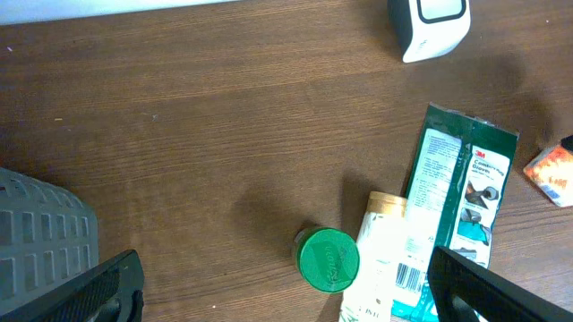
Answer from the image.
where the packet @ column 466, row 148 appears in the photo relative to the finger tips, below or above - Above.
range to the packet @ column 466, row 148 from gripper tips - 16.7 inches.
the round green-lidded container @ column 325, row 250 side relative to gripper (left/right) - Right.
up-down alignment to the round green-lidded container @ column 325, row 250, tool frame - Down by 5.9 inches.
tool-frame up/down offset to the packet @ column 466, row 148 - Down by 3.8 inches.
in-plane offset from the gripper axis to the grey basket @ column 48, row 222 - Left by 8.4 inches, down by 3.6 inches.
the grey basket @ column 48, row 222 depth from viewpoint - 10.2 inches.
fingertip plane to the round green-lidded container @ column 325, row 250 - 6.5 inches.
